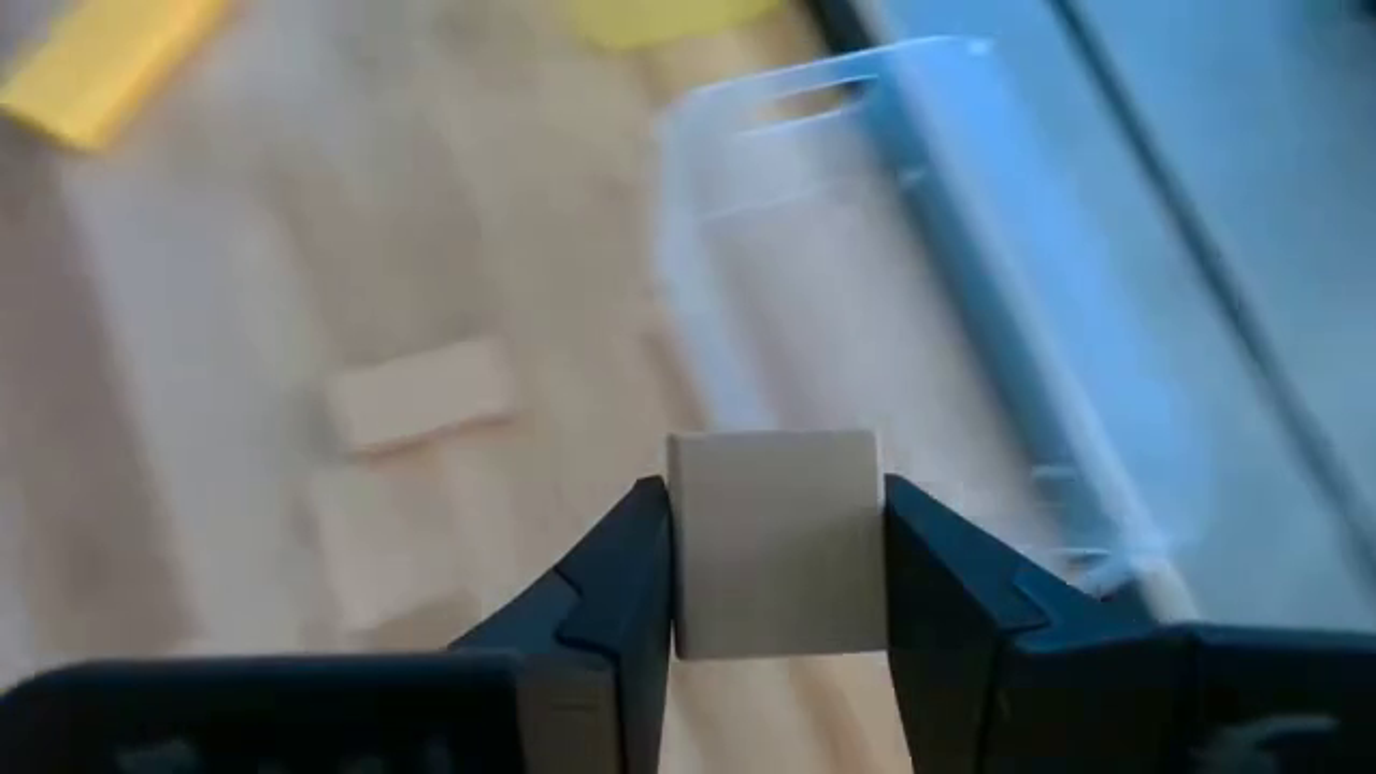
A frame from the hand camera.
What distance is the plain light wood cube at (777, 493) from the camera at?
Around 0.092 m.
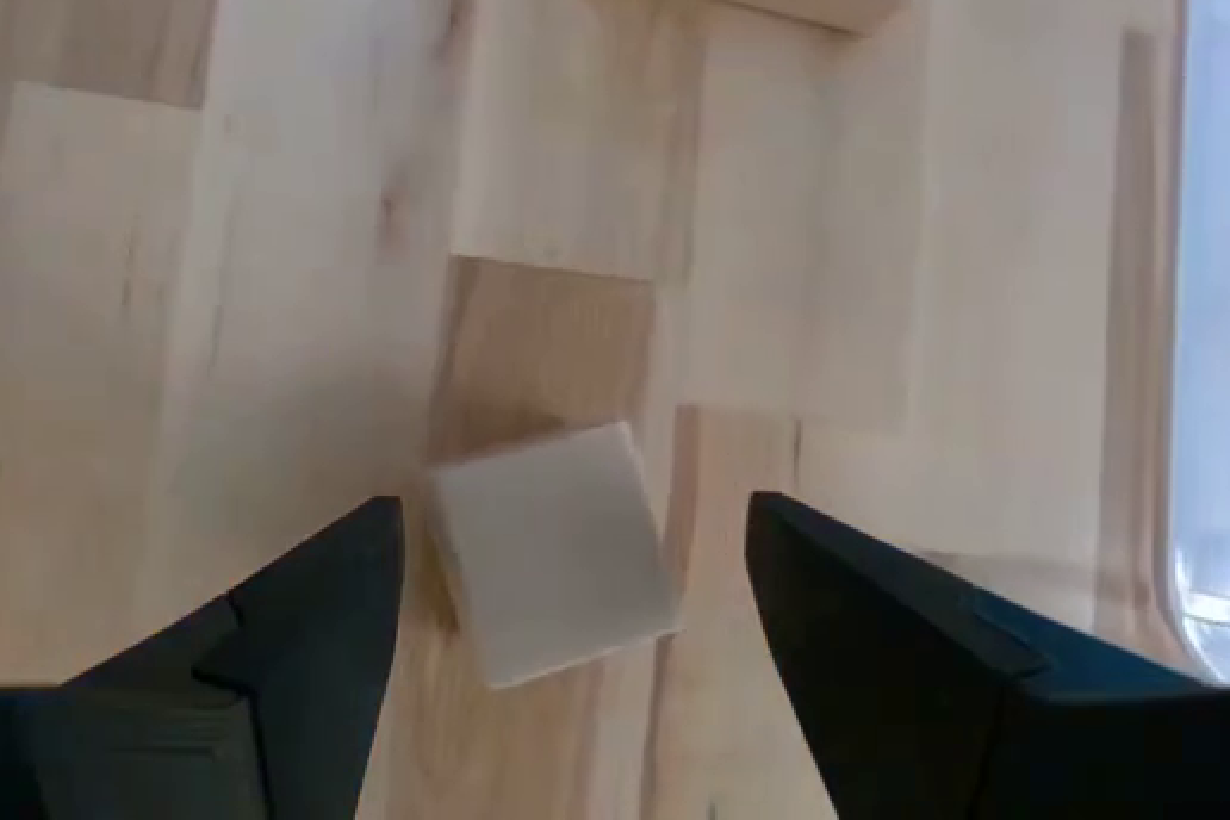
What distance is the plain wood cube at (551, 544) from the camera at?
Around 0.107 m.
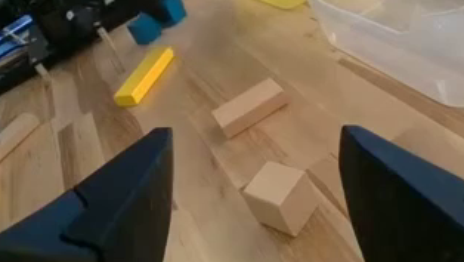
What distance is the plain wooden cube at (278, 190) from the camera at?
Around 0.292 m.
